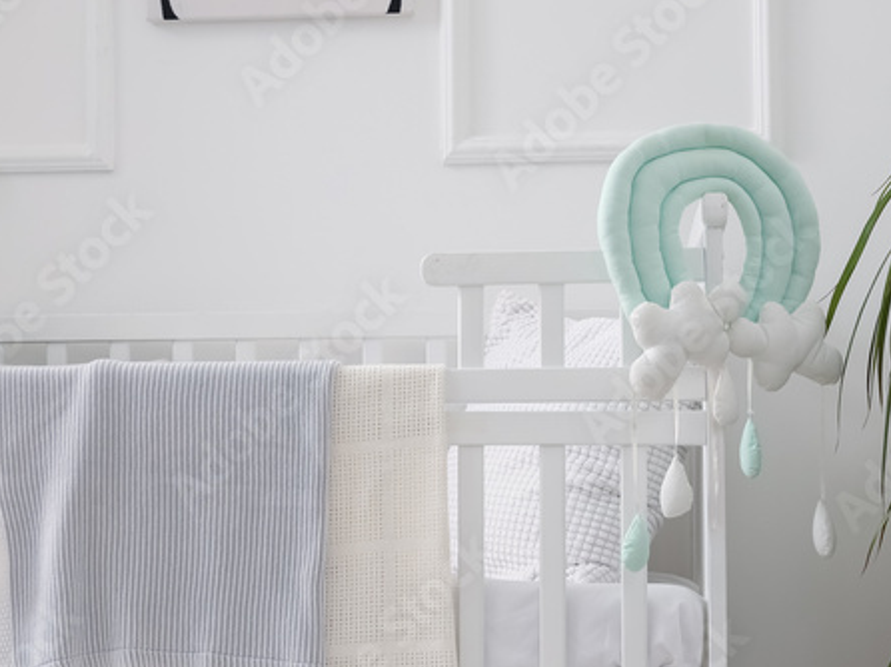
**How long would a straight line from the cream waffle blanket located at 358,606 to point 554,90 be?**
Best guess: 1.10 metres.

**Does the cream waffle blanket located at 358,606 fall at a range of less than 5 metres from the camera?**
yes

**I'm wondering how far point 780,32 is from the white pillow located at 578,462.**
Close to 0.81 metres.

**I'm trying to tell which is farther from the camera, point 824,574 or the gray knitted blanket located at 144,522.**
Point 824,574 is the more distant one.

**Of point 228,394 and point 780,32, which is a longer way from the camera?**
Point 780,32, by depth.

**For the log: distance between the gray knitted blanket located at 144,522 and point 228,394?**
Roughly 0.18 metres in a straight line.

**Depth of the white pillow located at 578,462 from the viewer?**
3.07 metres.

